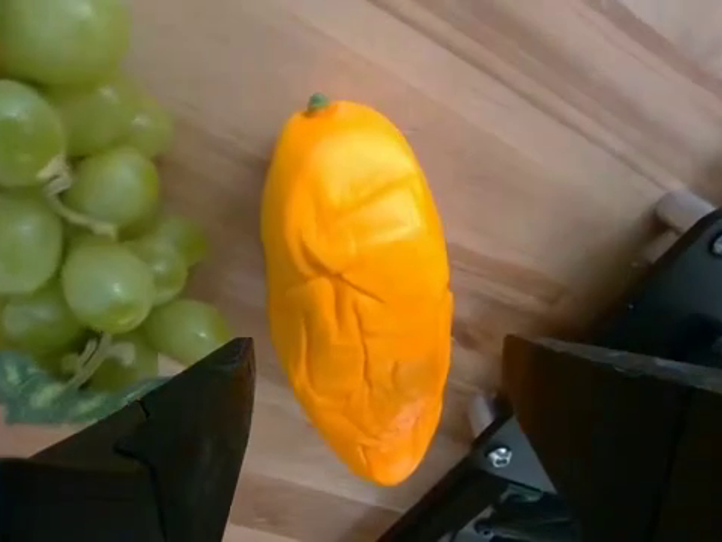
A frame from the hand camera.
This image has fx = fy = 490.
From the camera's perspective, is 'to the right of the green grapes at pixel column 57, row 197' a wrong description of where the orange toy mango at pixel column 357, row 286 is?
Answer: no
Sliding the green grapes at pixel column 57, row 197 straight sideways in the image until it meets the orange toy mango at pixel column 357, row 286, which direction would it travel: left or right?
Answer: right
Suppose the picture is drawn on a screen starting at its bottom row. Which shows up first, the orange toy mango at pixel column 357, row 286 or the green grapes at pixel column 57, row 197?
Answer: the orange toy mango
